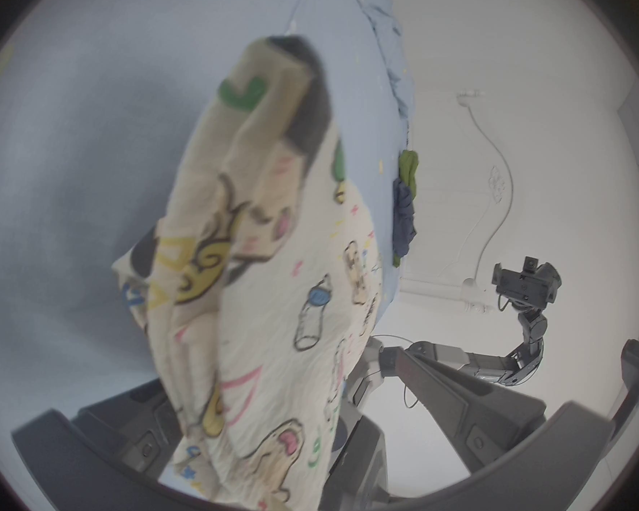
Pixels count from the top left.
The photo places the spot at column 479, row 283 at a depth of 830 mm.
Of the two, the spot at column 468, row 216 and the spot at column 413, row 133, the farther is the spot at column 413, row 133.
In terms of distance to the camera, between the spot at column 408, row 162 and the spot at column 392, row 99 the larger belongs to the spot at column 408, row 162.
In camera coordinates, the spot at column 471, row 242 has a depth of 863 mm.
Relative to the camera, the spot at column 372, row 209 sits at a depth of 358 mm.
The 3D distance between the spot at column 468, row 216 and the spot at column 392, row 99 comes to 732 mm.
